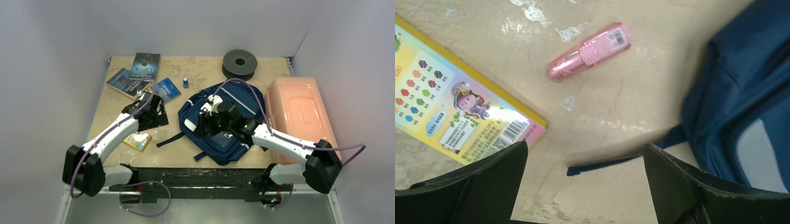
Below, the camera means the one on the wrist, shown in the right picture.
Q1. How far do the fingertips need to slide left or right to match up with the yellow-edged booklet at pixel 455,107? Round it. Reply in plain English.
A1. Measured sideways from the fingers, the position of the yellow-edged booklet at pixel 455,107 is 13 centimetres to the left.

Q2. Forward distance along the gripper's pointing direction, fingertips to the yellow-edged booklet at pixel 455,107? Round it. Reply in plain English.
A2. In the pointing direction, the distance still to close between the jaws and the yellow-edged booklet at pixel 455,107 is 5 centimetres.

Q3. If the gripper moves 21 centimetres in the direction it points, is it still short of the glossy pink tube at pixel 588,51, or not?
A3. No.

